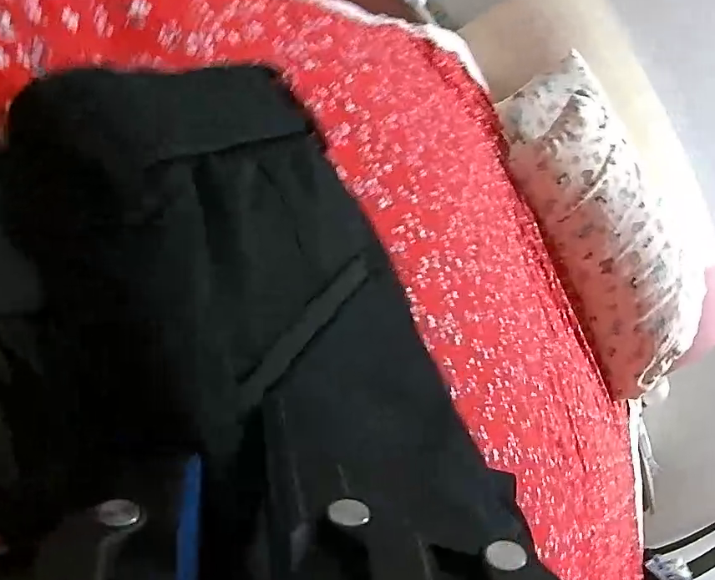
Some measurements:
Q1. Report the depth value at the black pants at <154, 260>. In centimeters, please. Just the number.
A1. 11.3

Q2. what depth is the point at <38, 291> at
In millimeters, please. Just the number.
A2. 106

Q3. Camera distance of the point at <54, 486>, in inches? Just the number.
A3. 3.8

